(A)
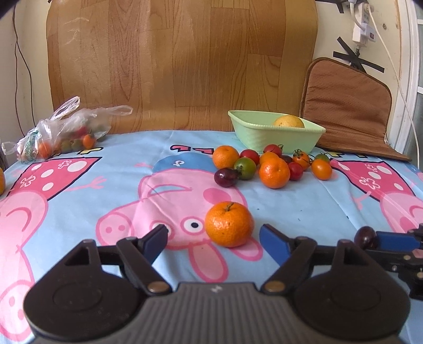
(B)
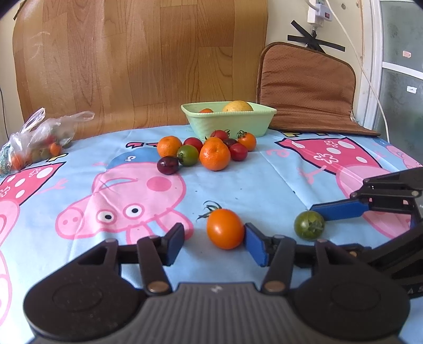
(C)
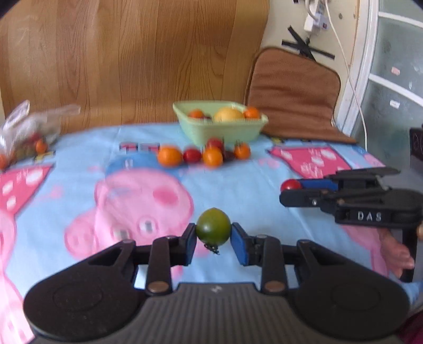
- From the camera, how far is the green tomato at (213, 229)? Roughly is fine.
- approx. 14 cm
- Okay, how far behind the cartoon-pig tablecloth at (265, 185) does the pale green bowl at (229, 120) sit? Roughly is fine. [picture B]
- approx. 10 cm
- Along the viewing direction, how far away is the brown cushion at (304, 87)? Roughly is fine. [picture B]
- approx. 49 cm
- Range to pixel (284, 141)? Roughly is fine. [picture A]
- approx. 32 cm
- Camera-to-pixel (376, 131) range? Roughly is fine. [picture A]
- approx. 49 cm
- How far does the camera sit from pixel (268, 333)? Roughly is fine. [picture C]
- approx. 4 cm
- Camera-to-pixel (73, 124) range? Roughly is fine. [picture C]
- approx. 38 cm
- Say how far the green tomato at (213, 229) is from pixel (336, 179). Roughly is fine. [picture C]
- approx. 15 cm
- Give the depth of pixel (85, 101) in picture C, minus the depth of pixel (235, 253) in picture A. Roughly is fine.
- 24 cm
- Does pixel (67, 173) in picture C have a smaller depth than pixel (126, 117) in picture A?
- yes
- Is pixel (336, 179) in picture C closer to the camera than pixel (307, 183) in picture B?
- yes
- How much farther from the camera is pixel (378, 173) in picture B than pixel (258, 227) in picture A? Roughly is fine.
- 6 cm
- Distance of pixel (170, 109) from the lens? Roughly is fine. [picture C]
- approx. 48 cm
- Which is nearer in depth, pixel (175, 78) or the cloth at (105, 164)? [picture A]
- the cloth at (105, 164)
